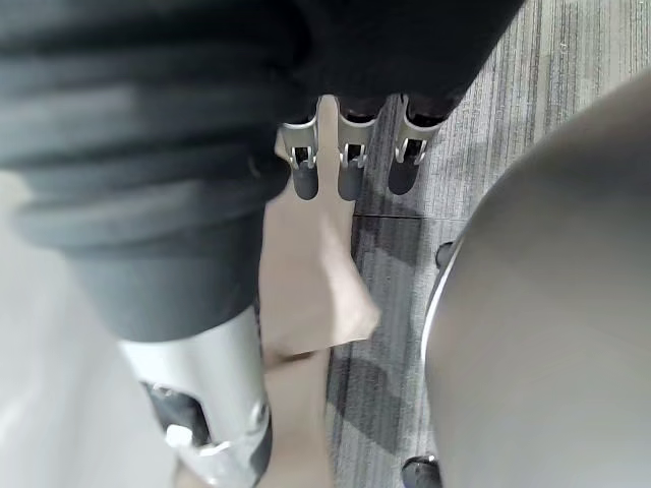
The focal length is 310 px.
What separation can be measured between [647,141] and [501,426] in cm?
8.2

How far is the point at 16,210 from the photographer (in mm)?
53

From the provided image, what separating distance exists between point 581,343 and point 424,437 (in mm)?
603

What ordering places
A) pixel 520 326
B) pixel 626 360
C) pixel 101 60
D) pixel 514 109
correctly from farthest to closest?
pixel 514 109
pixel 520 326
pixel 626 360
pixel 101 60

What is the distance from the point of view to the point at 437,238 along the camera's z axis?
0.578m

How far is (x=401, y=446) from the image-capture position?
57.2 cm

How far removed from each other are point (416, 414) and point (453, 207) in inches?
15.37

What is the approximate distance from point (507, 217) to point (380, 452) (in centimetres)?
61.0

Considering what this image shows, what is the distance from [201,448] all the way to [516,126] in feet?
2.316

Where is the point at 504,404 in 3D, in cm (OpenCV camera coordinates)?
(5.3, 4.2, 8.8)

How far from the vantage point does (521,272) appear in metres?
0.093

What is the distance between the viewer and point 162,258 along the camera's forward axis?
0.174ft

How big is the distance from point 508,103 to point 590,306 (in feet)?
2.153

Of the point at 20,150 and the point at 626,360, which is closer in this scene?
the point at 20,150

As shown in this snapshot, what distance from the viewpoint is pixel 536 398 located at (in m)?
0.080

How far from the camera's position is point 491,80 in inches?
22.92

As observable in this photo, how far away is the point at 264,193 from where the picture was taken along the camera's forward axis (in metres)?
0.056

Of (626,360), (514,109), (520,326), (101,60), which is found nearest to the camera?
(101,60)

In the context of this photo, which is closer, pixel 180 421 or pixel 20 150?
pixel 20 150

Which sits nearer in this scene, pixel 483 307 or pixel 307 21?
pixel 307 21

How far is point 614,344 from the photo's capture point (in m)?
0.068

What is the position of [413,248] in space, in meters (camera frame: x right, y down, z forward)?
(0.183, -0.014, 0.584)

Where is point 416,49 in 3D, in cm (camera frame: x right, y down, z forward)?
(1.9, -3.9, 5.8)
